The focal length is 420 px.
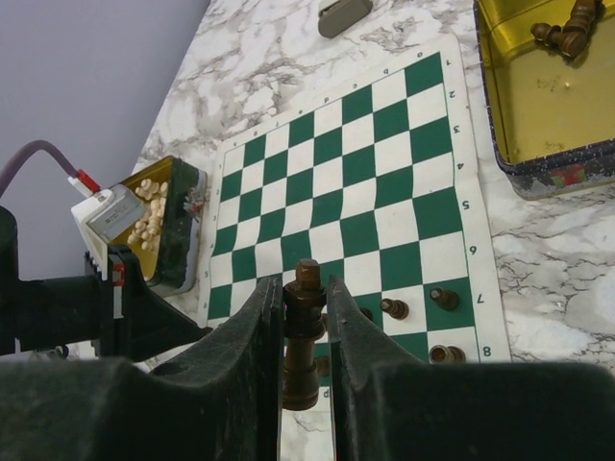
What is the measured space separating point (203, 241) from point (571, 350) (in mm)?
410

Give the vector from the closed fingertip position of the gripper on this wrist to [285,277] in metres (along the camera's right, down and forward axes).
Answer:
(-0.021, 0.027, 0.274)

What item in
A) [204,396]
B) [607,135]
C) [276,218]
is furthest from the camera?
[276,218]

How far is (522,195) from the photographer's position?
29.6 cm

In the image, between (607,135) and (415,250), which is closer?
(607,135)

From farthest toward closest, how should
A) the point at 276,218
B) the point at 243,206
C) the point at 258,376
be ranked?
the point at 243,206
the point at 276,218
the point at 258,376

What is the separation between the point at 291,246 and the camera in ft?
1.405

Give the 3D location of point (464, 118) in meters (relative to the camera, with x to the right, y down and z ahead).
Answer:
(0.134, -0.096, 0.351)

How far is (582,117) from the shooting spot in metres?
0.288

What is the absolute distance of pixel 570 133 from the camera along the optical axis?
0.290 meters

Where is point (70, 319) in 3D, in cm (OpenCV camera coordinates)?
(-18.9, 7.1, 33.5)

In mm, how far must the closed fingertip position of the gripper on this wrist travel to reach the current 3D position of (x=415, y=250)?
212

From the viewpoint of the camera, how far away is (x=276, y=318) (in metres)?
0.106

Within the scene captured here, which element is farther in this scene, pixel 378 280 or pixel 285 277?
pixel 285 277

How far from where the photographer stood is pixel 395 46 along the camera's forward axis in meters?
0.432

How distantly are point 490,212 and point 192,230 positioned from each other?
35.9 cm

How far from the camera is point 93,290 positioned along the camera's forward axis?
1.144 feet

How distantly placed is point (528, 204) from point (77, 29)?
713 millimetres

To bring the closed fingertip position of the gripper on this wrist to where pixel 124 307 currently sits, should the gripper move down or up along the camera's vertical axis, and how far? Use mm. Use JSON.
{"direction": "down", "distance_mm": 46}

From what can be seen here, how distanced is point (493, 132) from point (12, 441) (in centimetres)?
29.4

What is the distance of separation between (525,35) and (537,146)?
0.345 feet

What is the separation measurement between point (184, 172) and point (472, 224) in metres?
0.370

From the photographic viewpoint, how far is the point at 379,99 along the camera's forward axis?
0.419 metres

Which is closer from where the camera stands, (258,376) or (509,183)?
(258,376)

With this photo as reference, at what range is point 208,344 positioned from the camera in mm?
87

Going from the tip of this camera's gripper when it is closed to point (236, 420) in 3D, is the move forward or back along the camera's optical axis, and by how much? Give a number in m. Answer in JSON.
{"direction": "back", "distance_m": 0.089}

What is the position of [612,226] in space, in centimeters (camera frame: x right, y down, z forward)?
(19.7, -0.3, 26.1)
